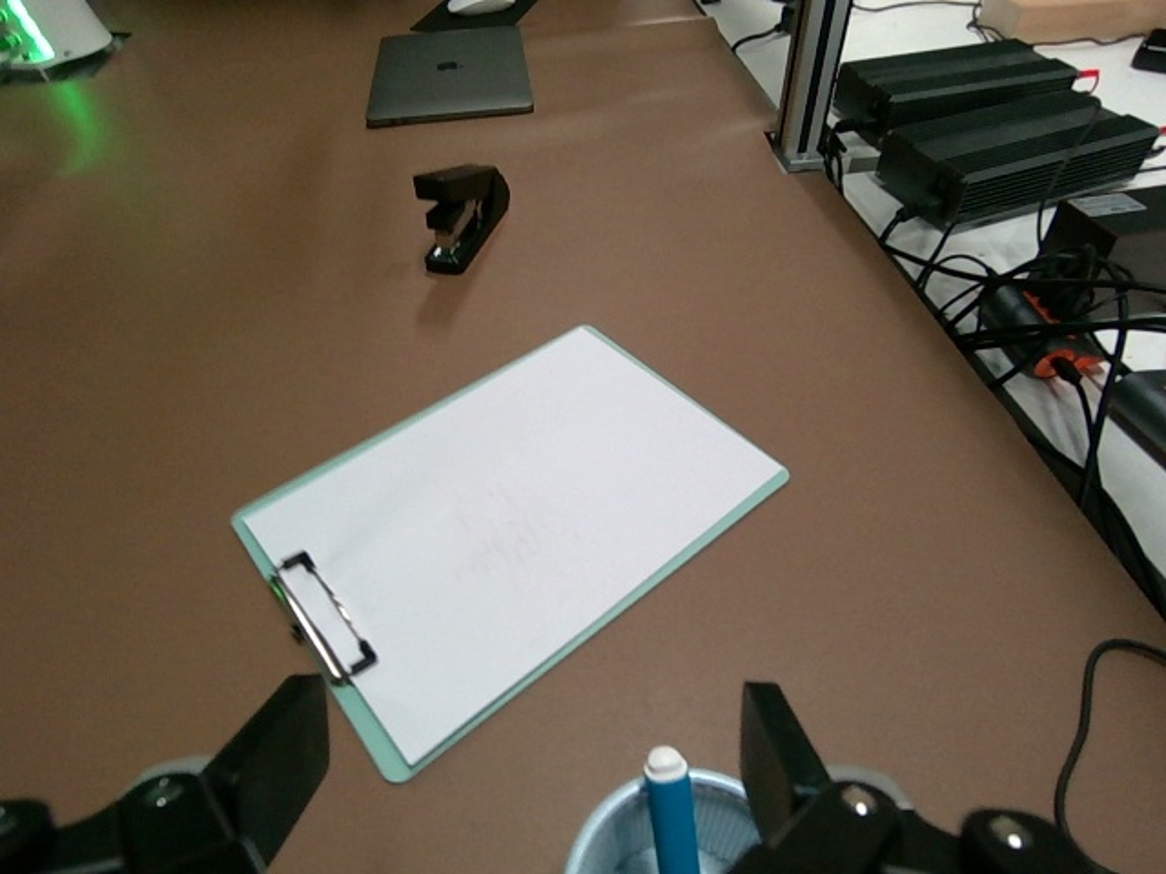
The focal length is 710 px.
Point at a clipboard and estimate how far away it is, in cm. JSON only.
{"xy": [443, 559], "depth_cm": 43.8}
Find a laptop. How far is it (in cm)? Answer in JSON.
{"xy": [447, 73], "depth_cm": 96.9}
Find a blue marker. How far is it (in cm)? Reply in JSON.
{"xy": [665, 769], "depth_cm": 24.0}
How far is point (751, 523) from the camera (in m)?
0.453
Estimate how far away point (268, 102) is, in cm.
95.0
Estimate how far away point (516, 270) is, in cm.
65.6
